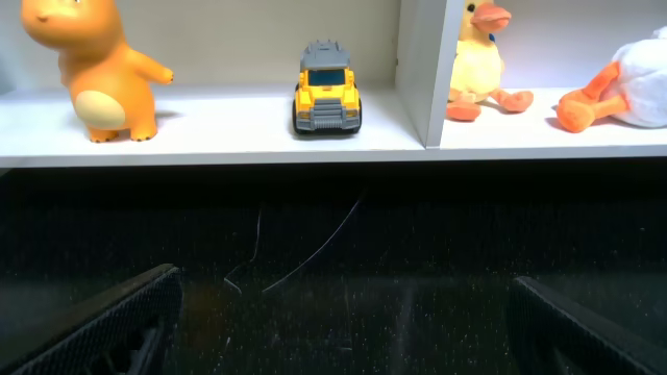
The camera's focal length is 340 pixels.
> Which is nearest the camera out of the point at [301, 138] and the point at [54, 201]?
The point at [301, 138]
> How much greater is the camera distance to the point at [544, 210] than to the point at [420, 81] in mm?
58 mm
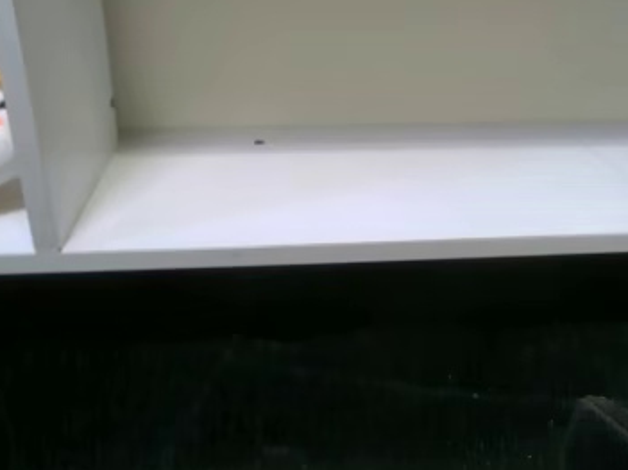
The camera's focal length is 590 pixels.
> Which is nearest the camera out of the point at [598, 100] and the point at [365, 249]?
The point at [365, 249]
